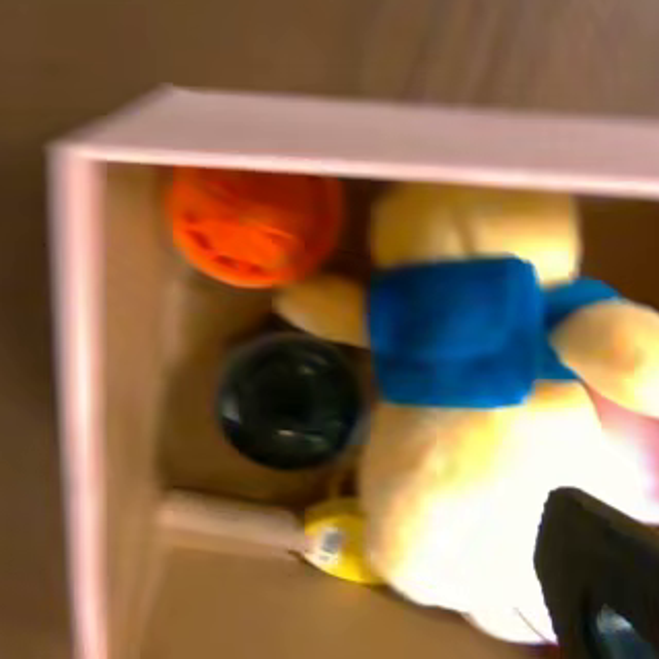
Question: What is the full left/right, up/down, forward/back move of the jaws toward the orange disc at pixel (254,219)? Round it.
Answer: It needs 0 centimeters right, 1 centimeter up and 11 centimeters forward.

